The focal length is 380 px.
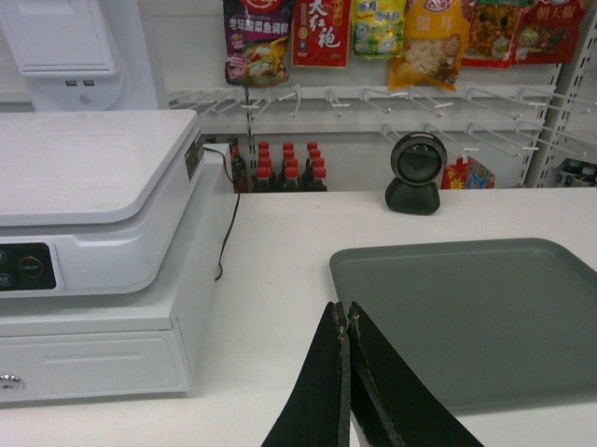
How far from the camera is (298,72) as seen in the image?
101.4 cm

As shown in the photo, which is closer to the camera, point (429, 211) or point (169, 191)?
point (169, 191)

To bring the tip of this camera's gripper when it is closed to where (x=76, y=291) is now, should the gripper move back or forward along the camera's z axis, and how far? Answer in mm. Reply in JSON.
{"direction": "forward", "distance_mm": 179}

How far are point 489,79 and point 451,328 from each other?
898 millimetres

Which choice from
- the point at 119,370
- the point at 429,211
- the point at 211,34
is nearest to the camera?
the point at 119,370

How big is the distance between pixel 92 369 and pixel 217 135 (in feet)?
2.87

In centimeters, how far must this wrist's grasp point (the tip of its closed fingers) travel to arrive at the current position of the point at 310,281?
40.2

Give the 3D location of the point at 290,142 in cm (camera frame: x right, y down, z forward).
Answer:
(-4.8, -25.6, 107.3)

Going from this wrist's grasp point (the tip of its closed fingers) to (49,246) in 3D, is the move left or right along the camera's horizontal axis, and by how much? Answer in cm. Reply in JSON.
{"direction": "left", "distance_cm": 18.8}

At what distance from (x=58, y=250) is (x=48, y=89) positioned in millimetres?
393

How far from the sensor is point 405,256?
543 millimetres

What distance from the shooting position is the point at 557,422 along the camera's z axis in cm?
33.6

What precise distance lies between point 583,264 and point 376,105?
28.06 inches

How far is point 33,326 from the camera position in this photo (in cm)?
28.7

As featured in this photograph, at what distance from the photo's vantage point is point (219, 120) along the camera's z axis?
1.07m

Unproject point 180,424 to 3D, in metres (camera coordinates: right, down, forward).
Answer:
(-0.110, 0.167, 0.328)

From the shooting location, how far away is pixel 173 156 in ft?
1.27

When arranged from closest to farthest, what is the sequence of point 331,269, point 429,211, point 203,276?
point 203,276, point 331,269, point 429,211

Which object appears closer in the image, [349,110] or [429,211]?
[429,211]

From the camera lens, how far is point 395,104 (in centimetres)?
107.5

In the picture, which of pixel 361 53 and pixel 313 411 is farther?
pixel 361 53

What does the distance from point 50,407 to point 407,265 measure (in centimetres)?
42.8

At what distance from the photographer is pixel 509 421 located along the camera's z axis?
0.34 meters

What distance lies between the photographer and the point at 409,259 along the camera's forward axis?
0.54 meters

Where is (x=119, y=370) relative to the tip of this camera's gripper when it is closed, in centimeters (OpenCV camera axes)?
(-16.6, 9.3, 21.7)

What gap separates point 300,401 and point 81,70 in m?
0.59

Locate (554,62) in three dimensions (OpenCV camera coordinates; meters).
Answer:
(0.660, -0.457, 1.008)
